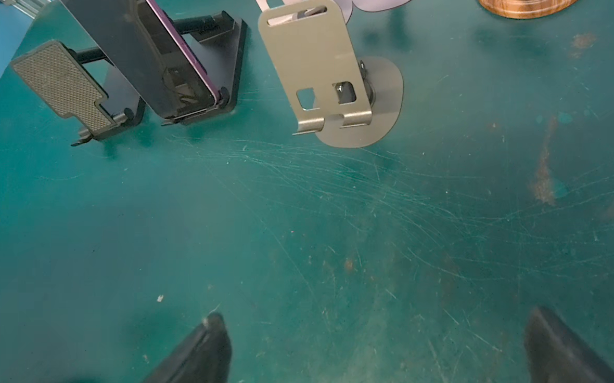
camera to the point at [580, 11] distance pls

210 millimetres.

whether the point at [421, 300] is farther from the viewer than the point at [381, 40]

No.

Who's closer to the camera, the point at [287, 349] or the point at [608, 173]?

The point at [608, 173].

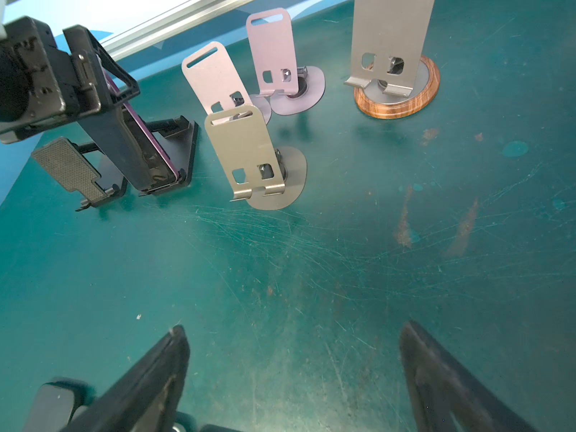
camera to the point at [550, 292] distance pls

172 millimetres.

whether the point at [98, 367] is farther from the viewer than the point at [363, 311]

Yes.

Who's closer to the camera, the point at [234, 114] or the point at [47, 412]?

The point at [234, 114].

